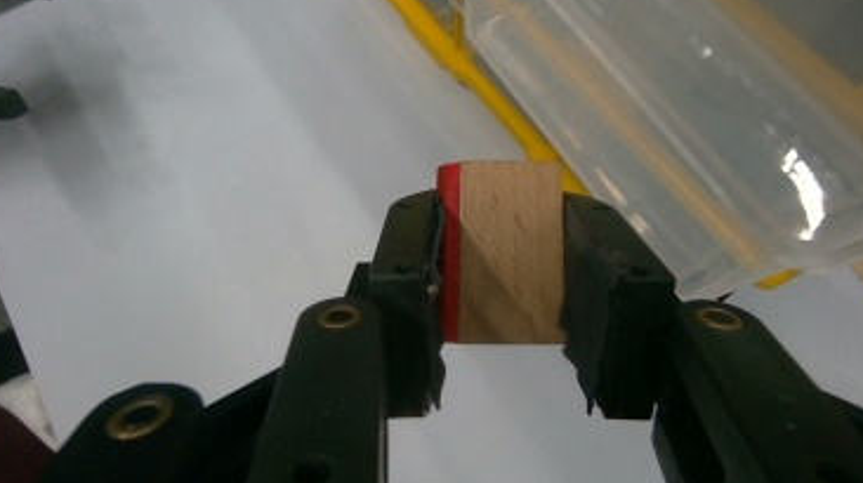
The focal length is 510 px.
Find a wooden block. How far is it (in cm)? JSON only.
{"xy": [501, 196], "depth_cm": 9.6}
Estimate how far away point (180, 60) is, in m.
0.434
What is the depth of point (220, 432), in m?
0.063
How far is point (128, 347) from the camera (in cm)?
34.7
